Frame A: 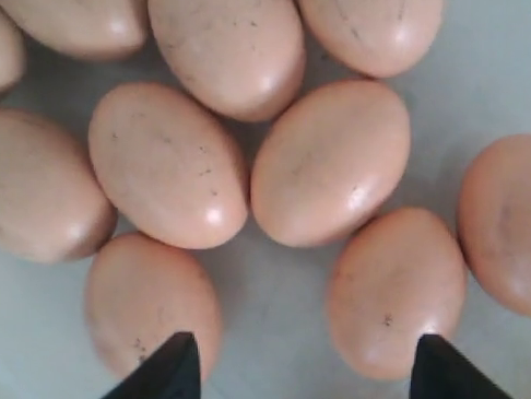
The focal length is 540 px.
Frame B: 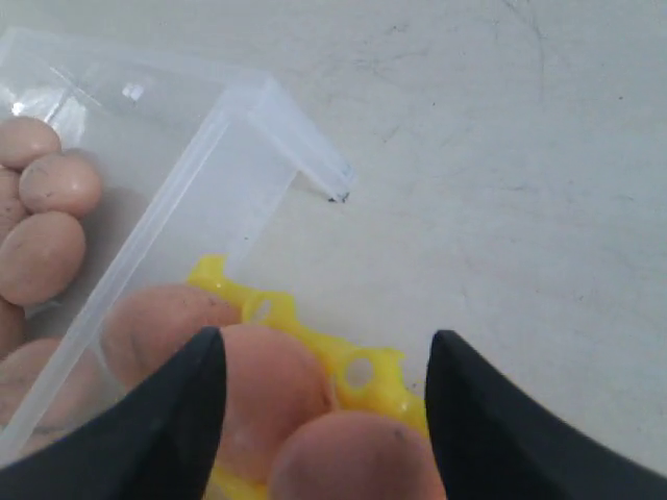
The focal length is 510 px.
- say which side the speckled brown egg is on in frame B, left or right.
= left
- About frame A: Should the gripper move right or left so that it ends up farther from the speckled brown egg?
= right
